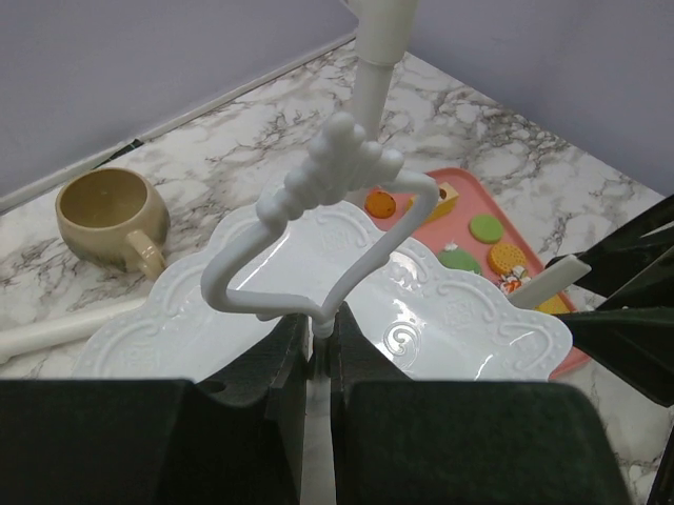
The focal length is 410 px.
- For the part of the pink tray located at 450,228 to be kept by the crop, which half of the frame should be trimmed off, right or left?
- left
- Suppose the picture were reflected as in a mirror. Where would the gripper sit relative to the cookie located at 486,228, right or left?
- right
